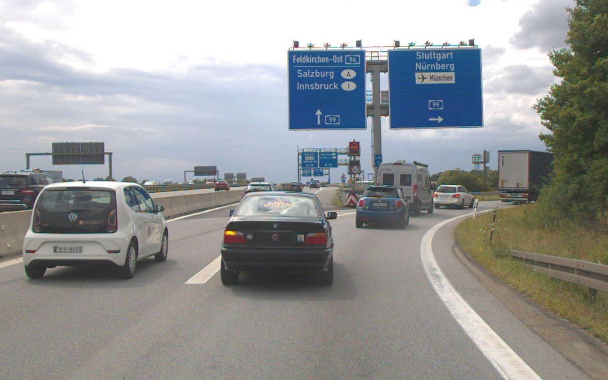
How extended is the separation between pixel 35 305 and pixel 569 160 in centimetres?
1870

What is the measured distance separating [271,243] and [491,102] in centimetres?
5633

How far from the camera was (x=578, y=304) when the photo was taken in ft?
27.2

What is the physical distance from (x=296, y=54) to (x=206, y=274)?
41620mm

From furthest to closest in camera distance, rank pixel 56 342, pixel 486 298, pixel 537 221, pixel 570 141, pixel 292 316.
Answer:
pixel 537 221, pixel 570 141, pixel 486 298, pixel 292 316, pixel 56 342

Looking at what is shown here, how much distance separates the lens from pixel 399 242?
1845cm

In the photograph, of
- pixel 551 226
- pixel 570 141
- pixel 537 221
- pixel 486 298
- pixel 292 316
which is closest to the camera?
pixel 292 316

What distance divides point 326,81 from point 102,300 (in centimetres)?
4376

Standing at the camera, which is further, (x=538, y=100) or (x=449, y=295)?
(x=538, y=100)

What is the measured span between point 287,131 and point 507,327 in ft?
147

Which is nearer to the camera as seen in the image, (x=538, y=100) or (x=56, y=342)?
(x=56, y=342)

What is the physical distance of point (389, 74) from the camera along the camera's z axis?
170ft

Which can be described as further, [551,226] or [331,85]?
[331,85]

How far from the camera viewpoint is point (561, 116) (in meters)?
22.8

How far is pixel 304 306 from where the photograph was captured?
8897 millimetres

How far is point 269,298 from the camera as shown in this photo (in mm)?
9393

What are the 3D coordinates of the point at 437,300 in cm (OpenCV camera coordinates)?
(176, 139, 924)

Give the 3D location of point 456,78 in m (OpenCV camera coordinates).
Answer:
(11.31, -7.87, 51.80)

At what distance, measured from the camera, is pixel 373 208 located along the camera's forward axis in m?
24.1

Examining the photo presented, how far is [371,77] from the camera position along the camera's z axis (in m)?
53.8

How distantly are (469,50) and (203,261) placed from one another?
4228cm

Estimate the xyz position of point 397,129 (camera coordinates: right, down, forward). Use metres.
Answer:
(6.90, -4.25, 51.96)

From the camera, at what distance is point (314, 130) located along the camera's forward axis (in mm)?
51841
